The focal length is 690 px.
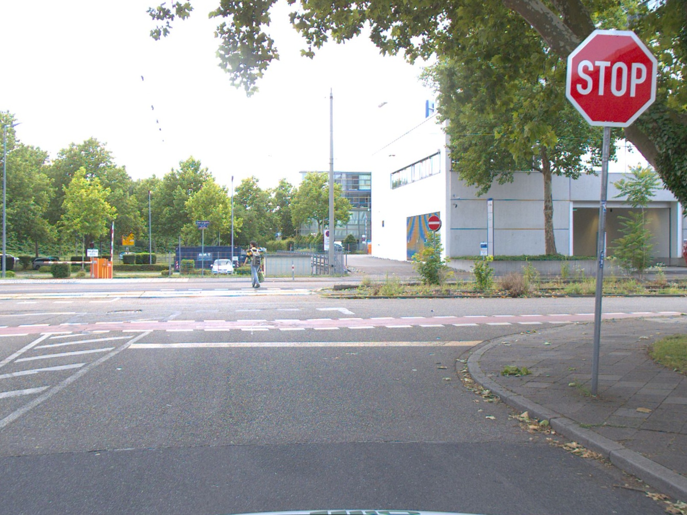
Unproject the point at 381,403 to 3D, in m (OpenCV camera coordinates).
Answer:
(0.39, 1.42, 7.06)

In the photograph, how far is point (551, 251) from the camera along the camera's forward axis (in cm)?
4100

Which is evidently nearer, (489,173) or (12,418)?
(12,418)

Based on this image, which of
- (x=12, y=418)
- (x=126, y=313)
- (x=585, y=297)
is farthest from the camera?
(x=585, y=297)

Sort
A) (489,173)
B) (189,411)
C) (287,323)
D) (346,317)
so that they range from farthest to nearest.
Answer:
(489,173)
(346,317)
(287,323)
(189,411)

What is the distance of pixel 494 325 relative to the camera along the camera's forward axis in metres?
13.9

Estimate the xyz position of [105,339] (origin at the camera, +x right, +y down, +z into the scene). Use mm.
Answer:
(-3952, 1297, 11439)

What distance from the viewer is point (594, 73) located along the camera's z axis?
6863mm

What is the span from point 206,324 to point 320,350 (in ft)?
13.4

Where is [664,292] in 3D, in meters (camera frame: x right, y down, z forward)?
(10.65, 1.09, 23.22)

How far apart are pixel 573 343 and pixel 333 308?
7515 mm

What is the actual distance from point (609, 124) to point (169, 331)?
28.3ft

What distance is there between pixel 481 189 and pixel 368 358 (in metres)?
29.6

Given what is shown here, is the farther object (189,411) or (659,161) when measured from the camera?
(659,161)

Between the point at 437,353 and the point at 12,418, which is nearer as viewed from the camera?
the point at 12,418

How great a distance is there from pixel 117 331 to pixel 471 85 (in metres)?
7.47

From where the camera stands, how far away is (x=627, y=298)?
2109 centimetres

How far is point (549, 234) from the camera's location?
1617 inches

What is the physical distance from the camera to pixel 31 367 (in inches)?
339

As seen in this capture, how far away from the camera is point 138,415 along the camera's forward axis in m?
6.29

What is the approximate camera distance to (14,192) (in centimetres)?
7899

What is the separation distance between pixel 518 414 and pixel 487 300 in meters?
13.9

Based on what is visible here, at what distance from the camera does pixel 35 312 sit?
17.1 m
